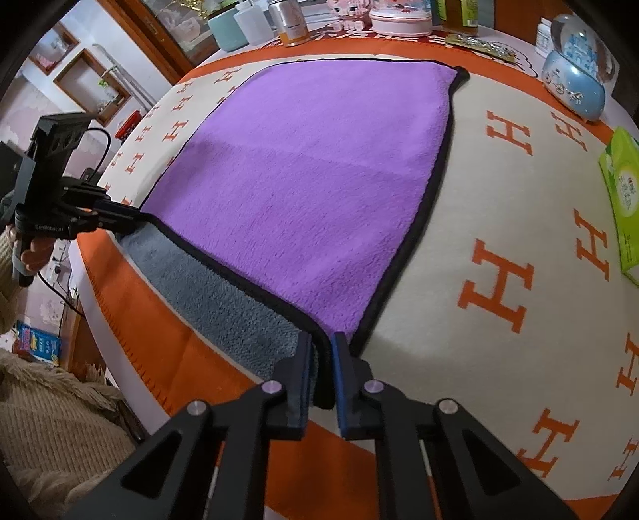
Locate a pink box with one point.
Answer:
(399, 20)

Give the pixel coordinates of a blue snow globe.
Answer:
(575, 86)

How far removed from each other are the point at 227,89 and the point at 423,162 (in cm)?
33.3

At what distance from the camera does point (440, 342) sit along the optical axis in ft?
0.392

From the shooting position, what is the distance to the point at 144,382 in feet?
0.539

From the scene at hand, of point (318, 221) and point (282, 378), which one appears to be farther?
point (318, 221)

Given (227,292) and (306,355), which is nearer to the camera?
(306,355)

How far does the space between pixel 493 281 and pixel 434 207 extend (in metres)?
0.060

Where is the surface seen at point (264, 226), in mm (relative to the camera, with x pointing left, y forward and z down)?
(40, 167, -34)

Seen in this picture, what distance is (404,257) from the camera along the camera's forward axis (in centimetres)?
13.5

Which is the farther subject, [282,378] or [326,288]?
[326,288]

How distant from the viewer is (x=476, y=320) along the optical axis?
0.382ft

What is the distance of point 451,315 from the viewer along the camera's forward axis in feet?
0.399

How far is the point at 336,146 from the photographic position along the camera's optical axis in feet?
0.565

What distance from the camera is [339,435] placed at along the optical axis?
0.118 meters

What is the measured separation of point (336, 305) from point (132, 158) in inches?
18.70

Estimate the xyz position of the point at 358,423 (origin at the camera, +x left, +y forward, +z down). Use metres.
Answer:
(-0.012, 0.066, 0.046)

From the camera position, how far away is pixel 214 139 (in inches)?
8.89

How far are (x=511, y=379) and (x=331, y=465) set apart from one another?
0.117 m
